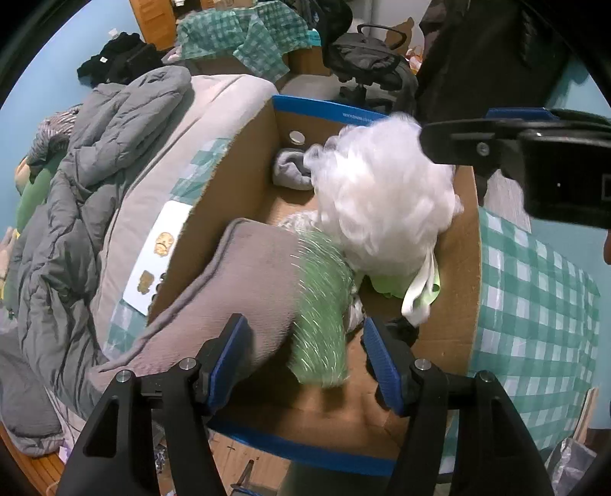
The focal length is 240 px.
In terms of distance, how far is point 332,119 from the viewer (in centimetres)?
22.6

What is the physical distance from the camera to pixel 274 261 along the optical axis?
0.592ft

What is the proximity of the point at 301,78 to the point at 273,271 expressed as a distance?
79.51 inches

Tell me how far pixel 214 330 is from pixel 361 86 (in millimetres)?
1460

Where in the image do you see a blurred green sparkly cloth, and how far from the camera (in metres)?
[321,305], 0.160 metres

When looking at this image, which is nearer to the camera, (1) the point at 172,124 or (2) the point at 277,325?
(2) the point at 277,325

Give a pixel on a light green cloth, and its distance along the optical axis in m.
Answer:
(388, 285), 0.225 m

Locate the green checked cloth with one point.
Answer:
(535,305)

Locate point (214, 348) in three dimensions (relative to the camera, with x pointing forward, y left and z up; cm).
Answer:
(8.5, 3.6, -3.7)

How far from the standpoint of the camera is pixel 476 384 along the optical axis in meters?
0.059

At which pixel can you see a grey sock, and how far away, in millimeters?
(290,172), 262 millimeters

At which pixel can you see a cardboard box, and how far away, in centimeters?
[237,176], 21.5 centimeters

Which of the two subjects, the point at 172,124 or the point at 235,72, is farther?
the point at 235,72

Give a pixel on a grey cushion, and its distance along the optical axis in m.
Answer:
(244, 279), 0.164 m

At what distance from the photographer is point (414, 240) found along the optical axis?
0.513 ft

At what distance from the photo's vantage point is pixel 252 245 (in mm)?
197

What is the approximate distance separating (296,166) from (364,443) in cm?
30.2

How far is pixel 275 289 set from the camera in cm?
15.7

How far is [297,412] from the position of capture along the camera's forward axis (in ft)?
0.666

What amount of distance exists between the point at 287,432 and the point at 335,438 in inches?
1.77

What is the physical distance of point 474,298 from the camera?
0.141 metres

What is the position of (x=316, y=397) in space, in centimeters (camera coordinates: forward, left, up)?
(21.7, -1.2, -14.8)

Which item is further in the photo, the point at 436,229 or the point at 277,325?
the point at 436,229
